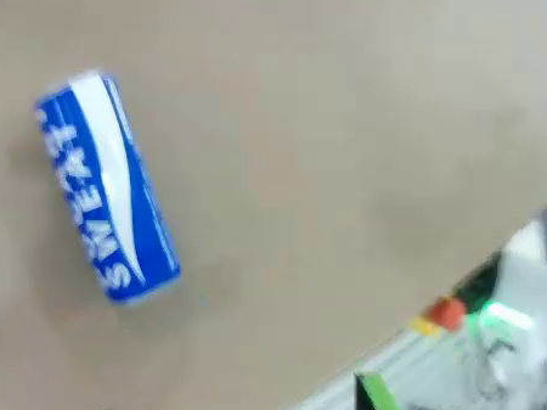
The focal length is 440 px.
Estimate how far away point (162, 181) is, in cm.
29.1
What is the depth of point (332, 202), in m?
0.346
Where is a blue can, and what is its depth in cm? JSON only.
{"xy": [89, 138], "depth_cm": 23.2}
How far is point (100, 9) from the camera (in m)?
0.256
